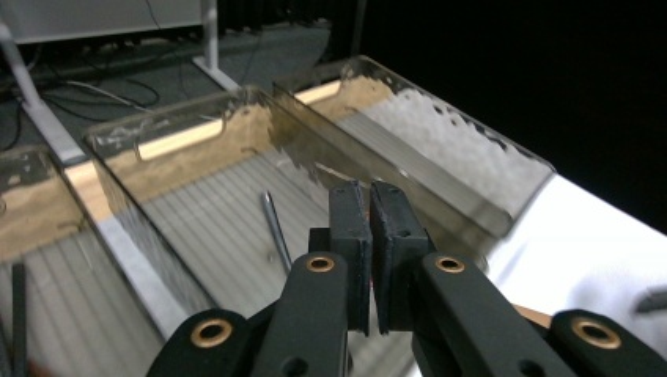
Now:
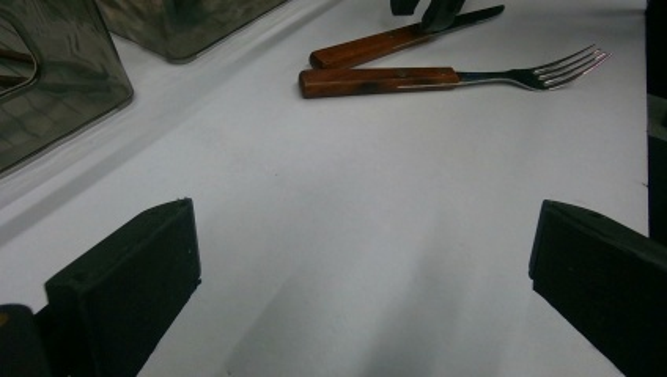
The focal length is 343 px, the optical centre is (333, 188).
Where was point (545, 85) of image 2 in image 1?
out of view
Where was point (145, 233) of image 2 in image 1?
on the gripper
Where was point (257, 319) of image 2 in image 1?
out of view
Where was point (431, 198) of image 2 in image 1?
out of view
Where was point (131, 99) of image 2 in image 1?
out of view
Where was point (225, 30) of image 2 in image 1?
out of view
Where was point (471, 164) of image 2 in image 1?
out of view
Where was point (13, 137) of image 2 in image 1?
out of view
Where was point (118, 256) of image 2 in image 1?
on the gripper
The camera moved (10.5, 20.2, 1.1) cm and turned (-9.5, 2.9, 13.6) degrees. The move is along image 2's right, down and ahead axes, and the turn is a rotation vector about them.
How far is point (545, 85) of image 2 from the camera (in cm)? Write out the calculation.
Same point in image 1: out of view, so can't triangulate
Depth ≈ 22.3 cm
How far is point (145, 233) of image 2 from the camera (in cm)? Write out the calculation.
Same point in image 1: it moves with the camera, so can't triangulate
Depth ≈ 6.8 cm
